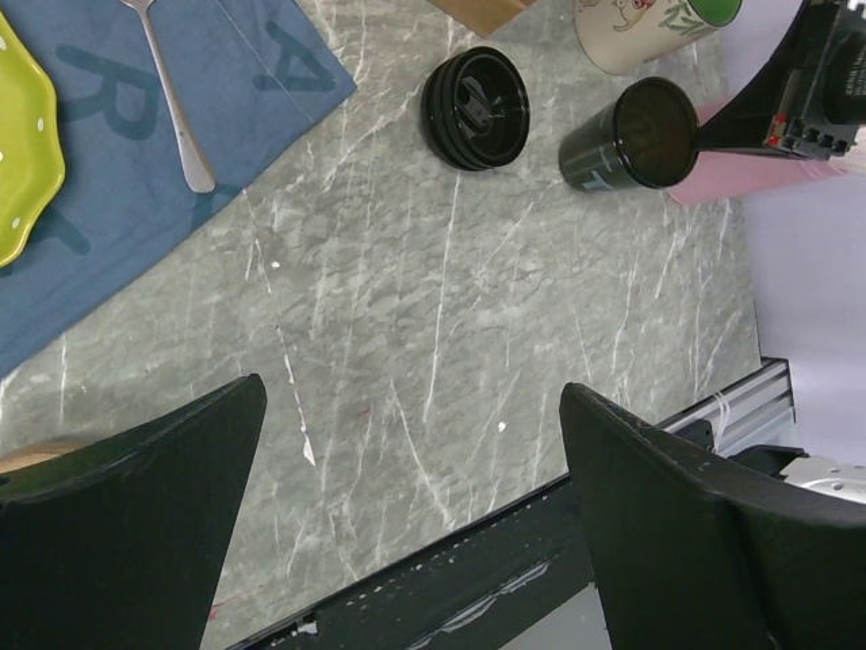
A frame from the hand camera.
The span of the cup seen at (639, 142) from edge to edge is 0.077 m.
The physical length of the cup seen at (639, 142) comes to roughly 0.113 m.
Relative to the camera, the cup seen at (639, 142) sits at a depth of 0.441 m.
